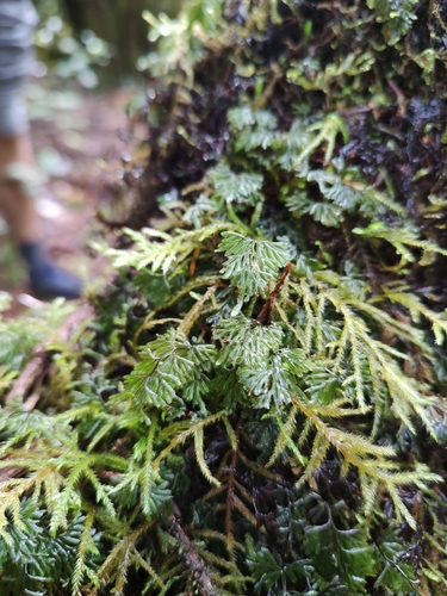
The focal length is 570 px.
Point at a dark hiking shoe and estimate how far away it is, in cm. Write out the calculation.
Location: (49, 277)
Edge pixels: (20, 249), (74, 298)
Size in the image = √((74 − 20)² + (298 − 249)²) = 73 px
Real size ≈ 22.0 cm
Depth = focal length × real size ÷ size in the image = 570 × 22.0 ÷ 73 = 171.8 cm
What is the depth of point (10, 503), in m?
0.601
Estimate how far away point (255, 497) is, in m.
0.633
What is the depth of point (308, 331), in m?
0.662
